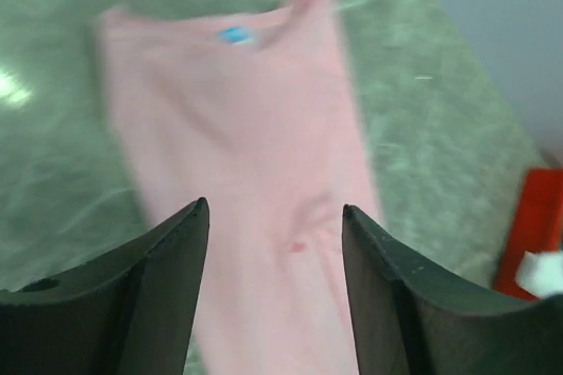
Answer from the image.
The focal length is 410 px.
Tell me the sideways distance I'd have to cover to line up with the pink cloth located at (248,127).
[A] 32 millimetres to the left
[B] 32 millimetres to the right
A

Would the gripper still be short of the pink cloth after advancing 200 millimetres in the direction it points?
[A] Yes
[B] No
B

